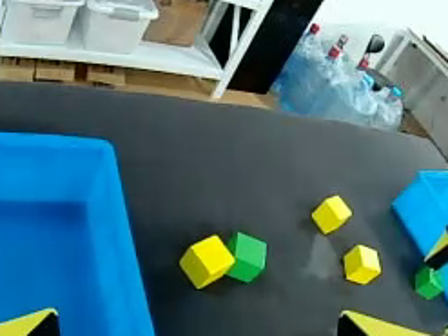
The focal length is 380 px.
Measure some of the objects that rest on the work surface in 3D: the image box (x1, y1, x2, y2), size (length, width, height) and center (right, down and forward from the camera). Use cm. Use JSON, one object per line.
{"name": "yellow cube", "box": [180, 234, 234, 289], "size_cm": [3.4, 3.0, 2.9], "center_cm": [-1.5, 8.2, 32.0]}

